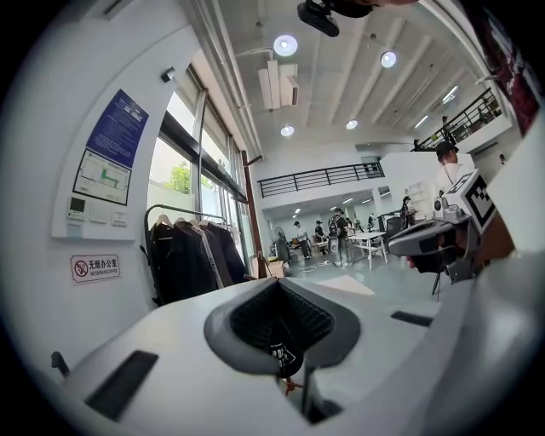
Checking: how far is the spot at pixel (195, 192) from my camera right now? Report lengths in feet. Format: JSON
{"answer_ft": 5.1}
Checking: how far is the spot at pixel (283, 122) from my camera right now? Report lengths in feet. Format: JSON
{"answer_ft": 14.9}
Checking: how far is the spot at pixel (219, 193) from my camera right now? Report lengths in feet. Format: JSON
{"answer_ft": 7.7}
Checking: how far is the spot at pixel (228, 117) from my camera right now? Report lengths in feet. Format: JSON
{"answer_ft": 9.6}
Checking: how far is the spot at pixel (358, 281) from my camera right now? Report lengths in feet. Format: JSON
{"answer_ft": 6.6}
